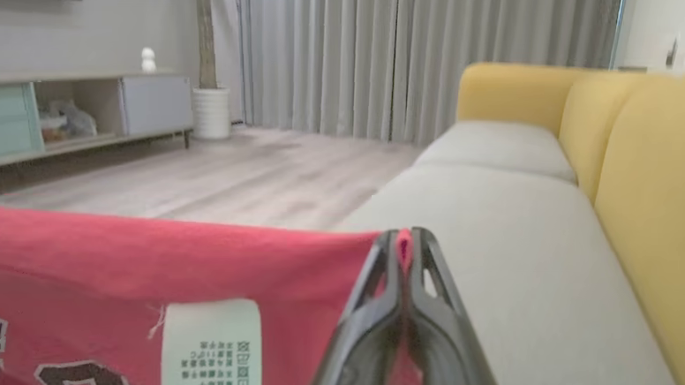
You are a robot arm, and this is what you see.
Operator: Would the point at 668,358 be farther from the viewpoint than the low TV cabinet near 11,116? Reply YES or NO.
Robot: NO
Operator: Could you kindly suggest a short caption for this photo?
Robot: Gripper holding red cloth beside a sofa
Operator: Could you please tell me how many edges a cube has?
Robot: A cube has 12 edges.
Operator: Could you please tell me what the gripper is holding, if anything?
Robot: The gripper is pinching a piece of pinkish-red fabric with a white label on it.
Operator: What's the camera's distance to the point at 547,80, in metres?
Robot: about 2.2 m
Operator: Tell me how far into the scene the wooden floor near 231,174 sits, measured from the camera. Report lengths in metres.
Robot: about 2.4 m
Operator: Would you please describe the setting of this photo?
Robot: It is an indoor living room with a pale wood-look floor and long grey curtains.
